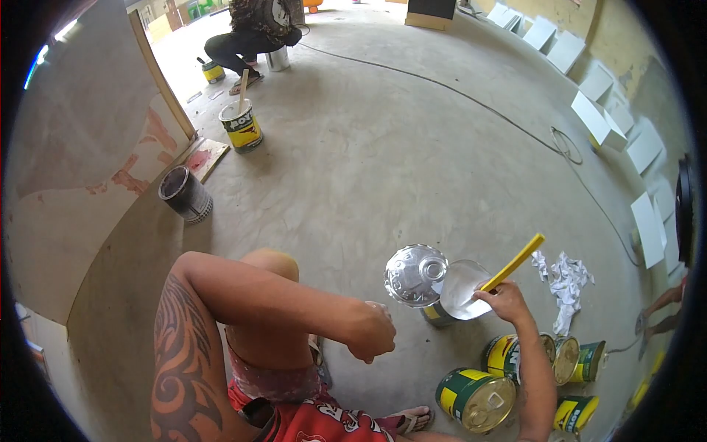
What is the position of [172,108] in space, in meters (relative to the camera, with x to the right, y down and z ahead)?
(-0.907, -0.527, 0.793)

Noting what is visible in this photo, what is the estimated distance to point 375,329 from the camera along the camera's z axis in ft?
0.815

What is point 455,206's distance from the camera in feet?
2.644

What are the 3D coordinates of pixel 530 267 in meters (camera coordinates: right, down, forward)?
(0.721, 0.225, 0.668)

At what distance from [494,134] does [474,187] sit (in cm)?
47.0

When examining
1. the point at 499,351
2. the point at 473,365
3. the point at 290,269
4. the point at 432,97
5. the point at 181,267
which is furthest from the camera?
the point at 432,97

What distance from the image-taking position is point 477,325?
58.3 centimetres

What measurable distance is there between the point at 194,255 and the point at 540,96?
278.0 centimetres

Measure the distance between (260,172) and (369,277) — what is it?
61.2 cm

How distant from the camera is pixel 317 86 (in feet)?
4.009

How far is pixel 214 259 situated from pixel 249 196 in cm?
65.5

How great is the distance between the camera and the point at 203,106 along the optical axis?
1.213 m

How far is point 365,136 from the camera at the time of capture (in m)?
0.988

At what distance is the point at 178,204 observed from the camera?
641 mm

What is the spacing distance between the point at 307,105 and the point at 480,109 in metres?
1.049

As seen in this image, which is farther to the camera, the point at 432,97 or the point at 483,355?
the point at 432,97

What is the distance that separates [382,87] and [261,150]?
0.790 metres

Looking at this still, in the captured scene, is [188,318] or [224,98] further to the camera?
[224,98]

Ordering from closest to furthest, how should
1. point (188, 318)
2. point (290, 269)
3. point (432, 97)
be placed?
1. point (188, 318)
2. point (290, 269)
3. point (432, 97)

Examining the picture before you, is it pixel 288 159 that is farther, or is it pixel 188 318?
pixel 288 159

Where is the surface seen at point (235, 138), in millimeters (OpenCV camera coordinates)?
(-515, -329, 886)

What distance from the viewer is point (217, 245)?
750 mm

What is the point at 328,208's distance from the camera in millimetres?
812
